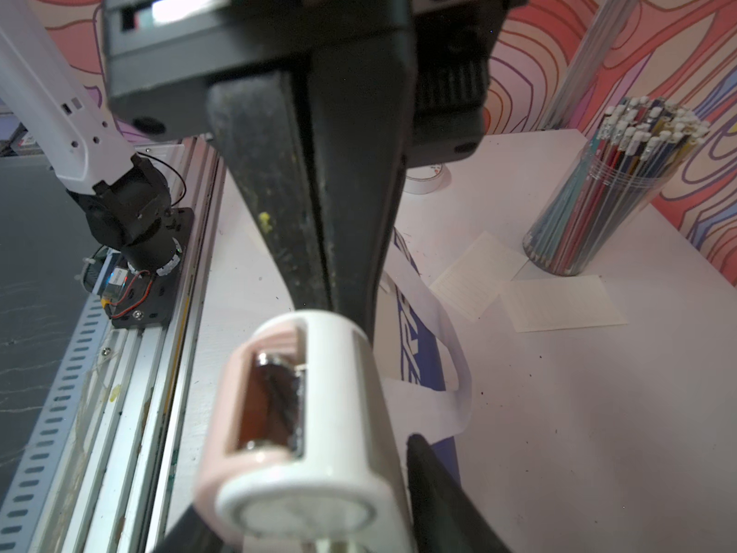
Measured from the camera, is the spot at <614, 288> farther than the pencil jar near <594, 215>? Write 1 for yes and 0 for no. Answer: 1
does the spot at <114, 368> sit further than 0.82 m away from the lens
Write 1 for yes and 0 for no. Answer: 0
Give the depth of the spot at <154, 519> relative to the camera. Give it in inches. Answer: About 10.4 in from the camera.
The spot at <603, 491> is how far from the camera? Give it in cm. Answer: Approximately 31.8 cm.
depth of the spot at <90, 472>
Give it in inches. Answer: It's roughly 10.8 in from the lens.
